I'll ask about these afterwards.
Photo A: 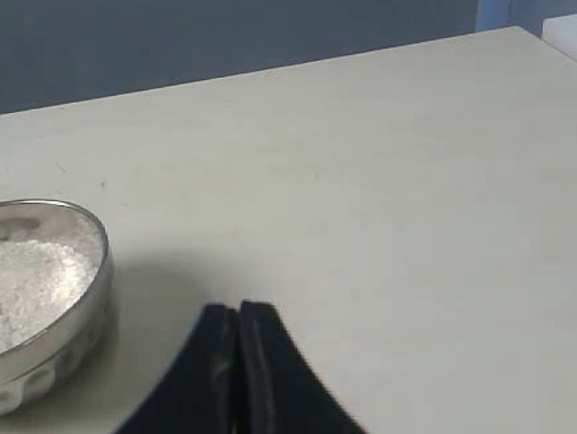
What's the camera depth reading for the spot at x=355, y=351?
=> 0.363 m
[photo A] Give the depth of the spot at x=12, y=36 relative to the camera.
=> 0.840 m
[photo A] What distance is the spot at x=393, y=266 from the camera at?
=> 0.418 m
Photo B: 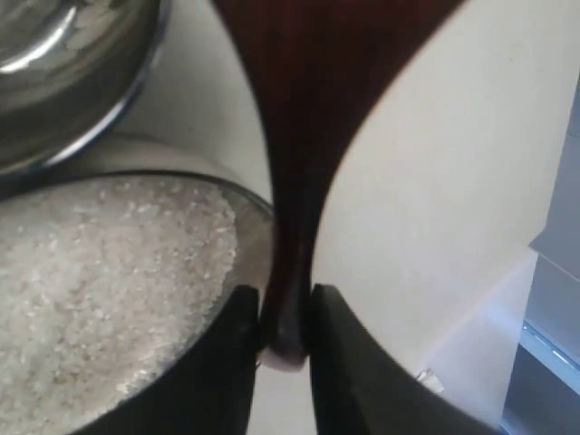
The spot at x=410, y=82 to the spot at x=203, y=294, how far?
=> 0.155 m
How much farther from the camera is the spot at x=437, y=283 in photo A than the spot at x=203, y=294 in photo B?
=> 0.232 m
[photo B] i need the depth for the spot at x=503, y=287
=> 0.585 m
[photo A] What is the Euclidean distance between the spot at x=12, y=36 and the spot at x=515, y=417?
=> 0.780 m
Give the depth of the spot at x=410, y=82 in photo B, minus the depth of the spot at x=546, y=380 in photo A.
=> -0.098 m
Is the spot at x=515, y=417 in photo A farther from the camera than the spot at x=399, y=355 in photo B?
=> no
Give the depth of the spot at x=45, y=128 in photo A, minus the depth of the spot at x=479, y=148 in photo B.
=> 0.309 m
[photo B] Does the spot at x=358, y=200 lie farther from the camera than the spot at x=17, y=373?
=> yes
